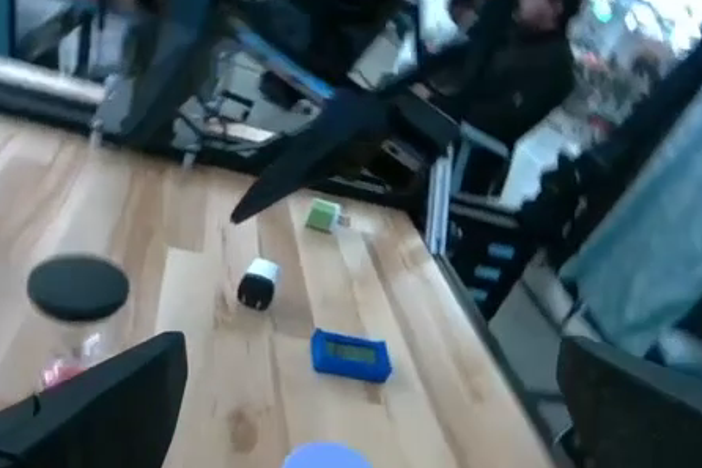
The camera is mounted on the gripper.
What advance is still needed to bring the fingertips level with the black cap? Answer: The black cap is 13.9cm ahead.
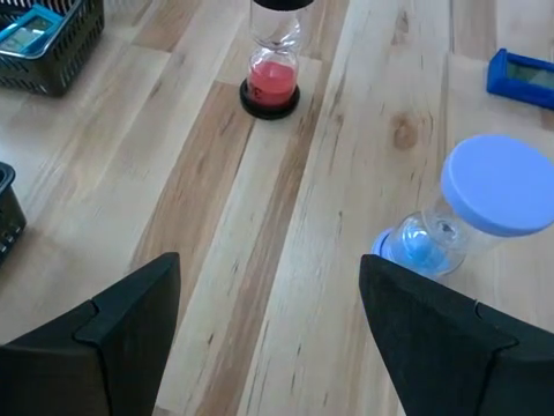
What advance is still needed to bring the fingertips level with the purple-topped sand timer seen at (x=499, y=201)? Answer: The purple-topped sand timer seen at (x=499, y=201) is 3.8cm ahead.
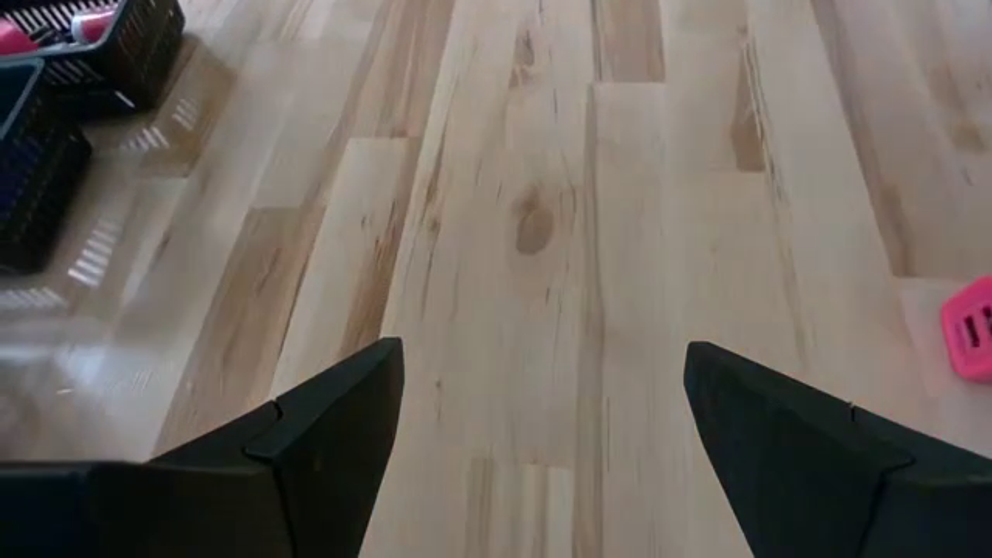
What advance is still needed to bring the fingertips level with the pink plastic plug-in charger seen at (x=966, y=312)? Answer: The pink plastic plug-in charger seen at (x=966, y=312) is 7.8cm ahead.
